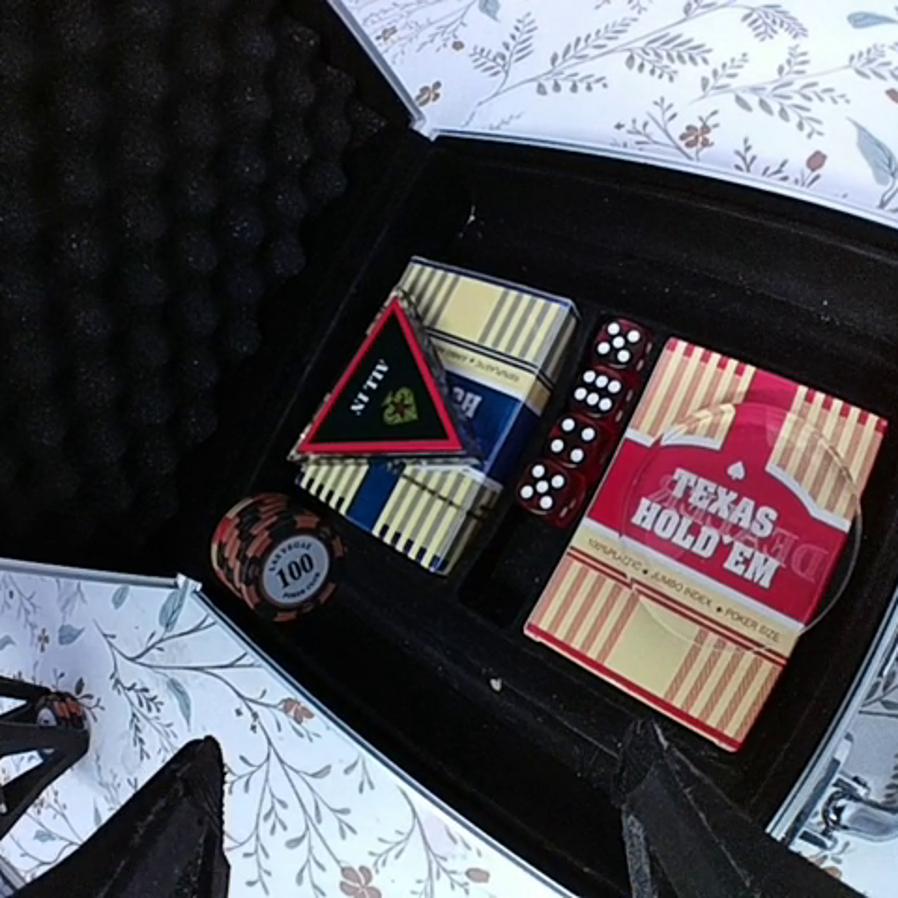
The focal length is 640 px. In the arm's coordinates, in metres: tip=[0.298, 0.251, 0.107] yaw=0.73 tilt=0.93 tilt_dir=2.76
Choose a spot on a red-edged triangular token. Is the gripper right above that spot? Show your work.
Red-edged triangular token: at (386, 406)
Where the gripper would land: (583, 722)
Error right in the picture: about -0.044 m
Error up in the picture: about 0.096 m
Picture right, in the arm's axes = (cos(yaw), sin(yaw)) = (cos(0.73), sin(0.73)) = (0.745, 0.667)
Picture up, in the arm's axes = (-sin(yaw), cos(yaw)) = (-0.667, 0.745)
Move = error right * picture right + error up * picture up = -0.044 * (0.745, 0.667) + 0.096 * (-0.667, 0.745) = (-0.097, 0.042) m
New position = tip + move = (0.298, 0.251) + (-0.097, 0.042) = (0.201, 0.293) m
Distance to move = sqrt((-0.097)^2 + 0.042^2) = 0.106 m
Lined up (within 0.02 m)? 0.106 >= 0.02, so no
